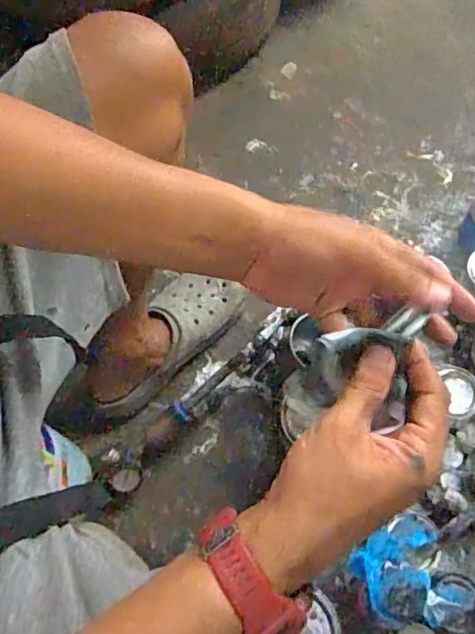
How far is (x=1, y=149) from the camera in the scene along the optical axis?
0.345 meters

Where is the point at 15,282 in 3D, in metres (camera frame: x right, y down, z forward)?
(-0.185, -0.035, 0.491)

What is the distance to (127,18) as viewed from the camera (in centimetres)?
48.5

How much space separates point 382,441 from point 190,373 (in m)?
0.554

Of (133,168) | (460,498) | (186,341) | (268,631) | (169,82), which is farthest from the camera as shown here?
(186,341)

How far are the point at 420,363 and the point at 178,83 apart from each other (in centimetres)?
33.3

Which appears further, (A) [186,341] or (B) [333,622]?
(A) [186,341]

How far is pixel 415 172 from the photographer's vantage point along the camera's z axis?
96.0 cm

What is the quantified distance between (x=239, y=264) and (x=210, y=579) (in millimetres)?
183

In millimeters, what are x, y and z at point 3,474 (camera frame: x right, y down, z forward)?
(-166, 110, 436)

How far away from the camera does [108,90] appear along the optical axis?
0.487 meters

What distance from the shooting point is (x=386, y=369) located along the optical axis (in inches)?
13.12

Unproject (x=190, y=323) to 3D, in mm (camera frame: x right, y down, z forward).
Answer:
(-62, 2, 824)

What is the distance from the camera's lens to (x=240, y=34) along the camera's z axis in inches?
40.90

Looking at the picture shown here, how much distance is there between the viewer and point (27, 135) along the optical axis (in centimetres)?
34.8

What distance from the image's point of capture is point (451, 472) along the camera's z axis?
75.3cm

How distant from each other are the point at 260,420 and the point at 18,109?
0.590 m

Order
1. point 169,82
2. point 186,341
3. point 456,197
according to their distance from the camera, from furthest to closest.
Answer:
point 456,197 > point 186,341 > point 169,82

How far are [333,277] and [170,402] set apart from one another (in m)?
0.523

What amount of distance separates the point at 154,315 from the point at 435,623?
1.717ft

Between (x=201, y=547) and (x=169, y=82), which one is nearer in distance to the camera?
(x=201, y=547)

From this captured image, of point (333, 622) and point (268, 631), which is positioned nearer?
point (268, 631)

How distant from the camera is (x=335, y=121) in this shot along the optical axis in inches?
40.01
